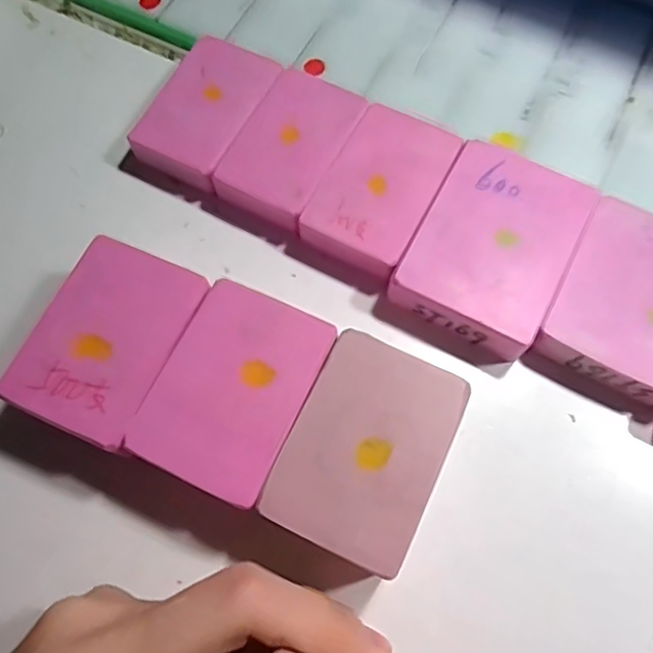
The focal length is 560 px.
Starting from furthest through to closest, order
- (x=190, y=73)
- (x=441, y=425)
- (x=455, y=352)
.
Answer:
1. (x=190, y=73)
2. (x=455, y=352)
3. (x=441, y=425)

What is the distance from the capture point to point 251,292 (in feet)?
0.672

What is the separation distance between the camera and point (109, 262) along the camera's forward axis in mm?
209

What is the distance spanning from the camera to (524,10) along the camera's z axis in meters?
0.280

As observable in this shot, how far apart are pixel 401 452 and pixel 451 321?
0.203 feet

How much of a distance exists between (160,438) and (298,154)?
129mm

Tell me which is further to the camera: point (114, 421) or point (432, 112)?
point (432, 112)

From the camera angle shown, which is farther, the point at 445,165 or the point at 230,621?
the point at 445,165

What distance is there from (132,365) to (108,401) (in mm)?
14

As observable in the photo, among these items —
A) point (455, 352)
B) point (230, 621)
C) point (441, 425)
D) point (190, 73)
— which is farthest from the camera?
point (190, 73)

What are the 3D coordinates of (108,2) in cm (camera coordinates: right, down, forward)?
(-11.2, -16.7, 29.0)

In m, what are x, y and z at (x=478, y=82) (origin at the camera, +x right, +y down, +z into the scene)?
(0.072, -0.115, 0.266)

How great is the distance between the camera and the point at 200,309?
202 mm

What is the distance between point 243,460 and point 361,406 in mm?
42

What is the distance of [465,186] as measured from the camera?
0.751 ft

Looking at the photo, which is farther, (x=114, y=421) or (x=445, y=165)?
(x=445, y=165)

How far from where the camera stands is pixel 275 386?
189 mm

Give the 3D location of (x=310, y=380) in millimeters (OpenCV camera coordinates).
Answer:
(-5, 18, 191)

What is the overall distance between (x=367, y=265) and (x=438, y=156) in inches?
2.21

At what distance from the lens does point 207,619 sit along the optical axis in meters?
0.129

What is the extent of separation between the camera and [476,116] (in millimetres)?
258

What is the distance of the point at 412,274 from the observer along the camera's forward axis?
8.54 inches

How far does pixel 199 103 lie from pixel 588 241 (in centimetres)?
17.4
